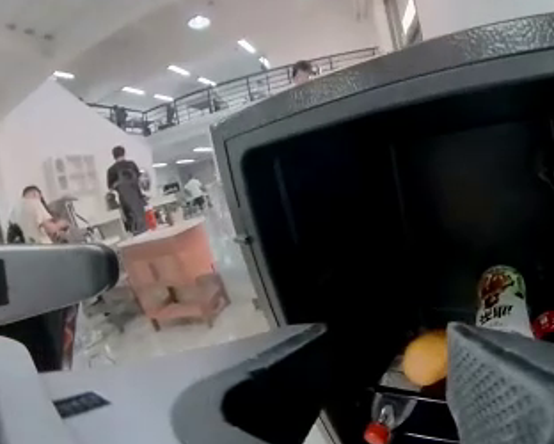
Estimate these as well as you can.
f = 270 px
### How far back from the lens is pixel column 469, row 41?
approx. 0.100 m

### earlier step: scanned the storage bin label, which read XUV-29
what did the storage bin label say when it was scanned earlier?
it said XUV-29

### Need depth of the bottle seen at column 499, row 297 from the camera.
approx. 0.294 m

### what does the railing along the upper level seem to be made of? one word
metal

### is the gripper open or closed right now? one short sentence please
the gripper is open.

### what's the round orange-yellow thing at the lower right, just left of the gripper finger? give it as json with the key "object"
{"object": "orange fruit"}

